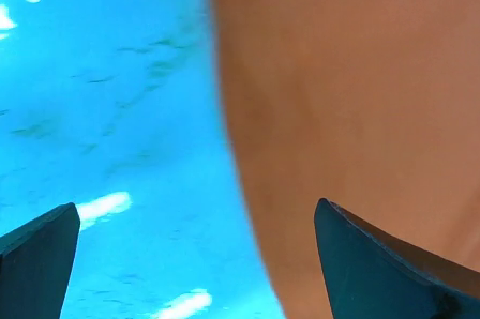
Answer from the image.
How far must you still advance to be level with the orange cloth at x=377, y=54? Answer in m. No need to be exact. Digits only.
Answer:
0.08
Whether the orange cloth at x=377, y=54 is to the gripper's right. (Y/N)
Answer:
Y
